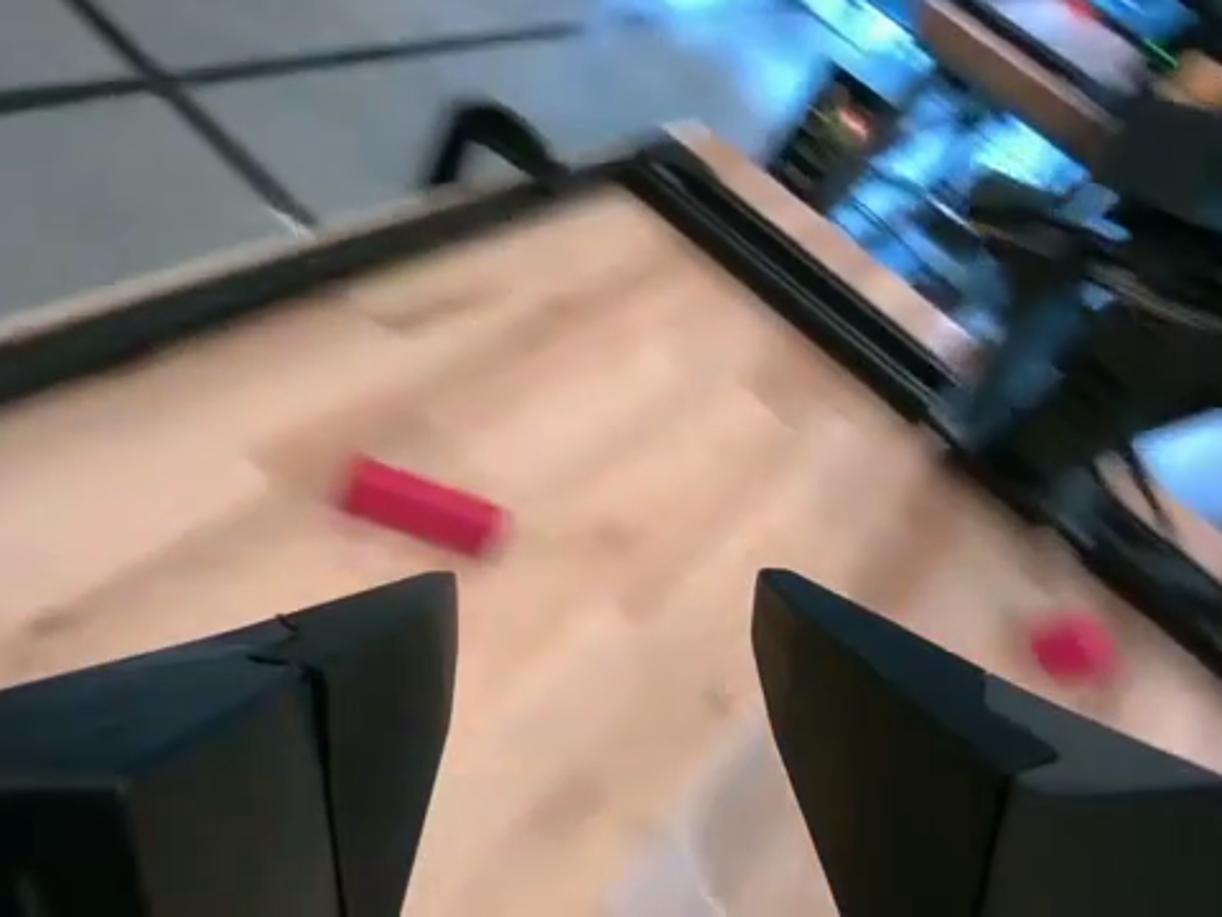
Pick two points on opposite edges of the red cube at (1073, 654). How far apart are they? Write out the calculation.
Real size ≈ 3.8 cm
Edges: (1073, 617), (1073, 681)
Size in pixels = 681 - 617 = 64 px
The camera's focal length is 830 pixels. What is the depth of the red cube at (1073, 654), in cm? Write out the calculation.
Depth = focal length · real size / size in pixels = 830 · 3.8 / 64 = 49.3 cm
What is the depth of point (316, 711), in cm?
6.8
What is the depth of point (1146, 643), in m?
0.54
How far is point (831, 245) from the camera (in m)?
0.73
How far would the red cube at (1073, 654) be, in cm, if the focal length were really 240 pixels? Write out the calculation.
Depth = focal length · real size / size in pixels = 240 · 3.8 / 64 = 14.2 cm
